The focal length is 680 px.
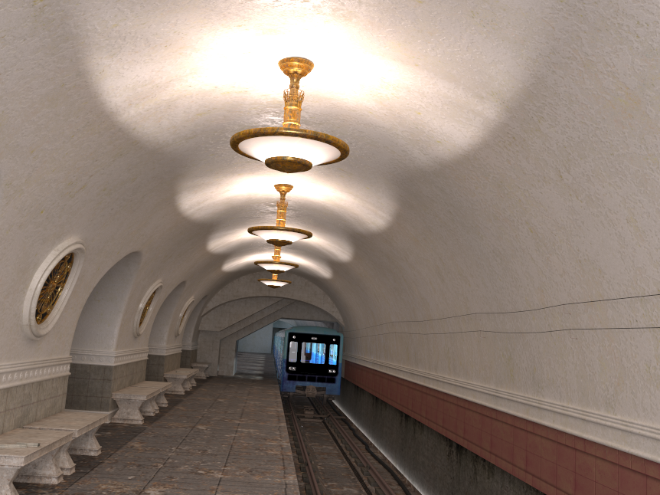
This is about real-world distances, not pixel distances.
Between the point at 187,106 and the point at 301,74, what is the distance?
4.31 ft

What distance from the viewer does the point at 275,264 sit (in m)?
14.9

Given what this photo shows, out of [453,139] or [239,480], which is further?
[239,480]

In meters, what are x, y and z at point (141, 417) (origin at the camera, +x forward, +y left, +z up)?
(11.83, 3.31, -2.99)

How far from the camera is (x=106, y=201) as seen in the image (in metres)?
7.65

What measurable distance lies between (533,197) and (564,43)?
6.83 ft

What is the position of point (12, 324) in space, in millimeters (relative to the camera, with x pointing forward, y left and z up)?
(6869, 3253, -789)

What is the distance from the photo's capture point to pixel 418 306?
12.3 meters

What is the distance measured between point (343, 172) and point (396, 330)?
6714 millimetres

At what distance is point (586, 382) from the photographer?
20.4 ft

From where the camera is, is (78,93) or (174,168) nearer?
(78,93)

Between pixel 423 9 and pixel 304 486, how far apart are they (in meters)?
10.1

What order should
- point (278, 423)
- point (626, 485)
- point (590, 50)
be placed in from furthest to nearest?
point (278, 423) → point (626, 485) → point (590, 50)

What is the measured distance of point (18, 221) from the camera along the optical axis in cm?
601

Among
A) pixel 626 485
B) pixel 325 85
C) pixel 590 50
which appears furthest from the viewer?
pixel 325 85

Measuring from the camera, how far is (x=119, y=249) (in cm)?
953

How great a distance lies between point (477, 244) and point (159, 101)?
13.1 feet

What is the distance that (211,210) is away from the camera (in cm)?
1146

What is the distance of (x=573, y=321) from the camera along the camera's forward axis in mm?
6345

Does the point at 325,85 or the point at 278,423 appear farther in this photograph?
the point at 278,423

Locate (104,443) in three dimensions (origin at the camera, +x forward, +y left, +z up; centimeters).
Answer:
(966, 323, -280)

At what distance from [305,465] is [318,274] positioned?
8298 mm

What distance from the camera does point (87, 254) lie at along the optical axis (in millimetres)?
8370
